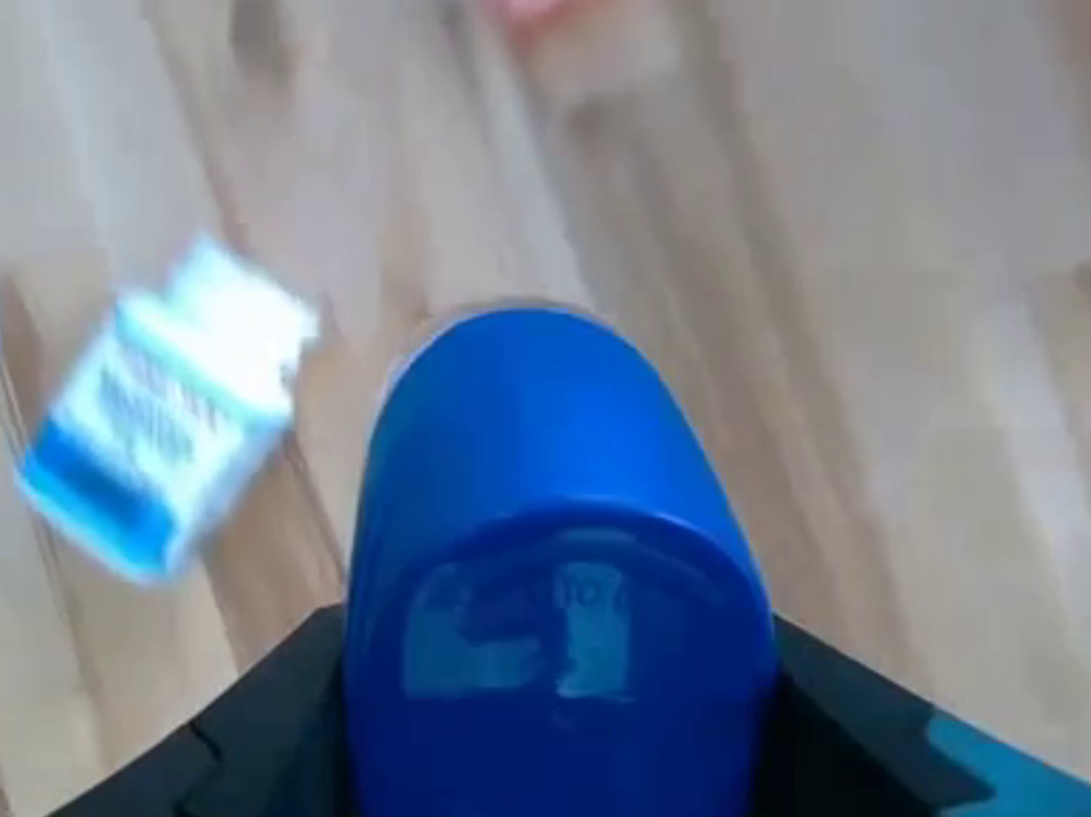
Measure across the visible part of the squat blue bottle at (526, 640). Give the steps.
Actual size ≈ 3.8 cm
Endpoints: (346, 640), (773, 640)
Apparent size = 773 − 346 = 427 px
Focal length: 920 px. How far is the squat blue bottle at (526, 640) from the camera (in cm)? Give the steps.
Distance = focal length × actual size / apparent size = 920 × 3.8 / 427 = 8.2 cm
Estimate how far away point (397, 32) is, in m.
0.261
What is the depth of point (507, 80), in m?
0.256
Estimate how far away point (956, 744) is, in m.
0.070
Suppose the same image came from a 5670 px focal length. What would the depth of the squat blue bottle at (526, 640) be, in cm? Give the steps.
Distance = focal length × actual size / apparent size = 5670 × 3.8 / 427 = 50.5 cm
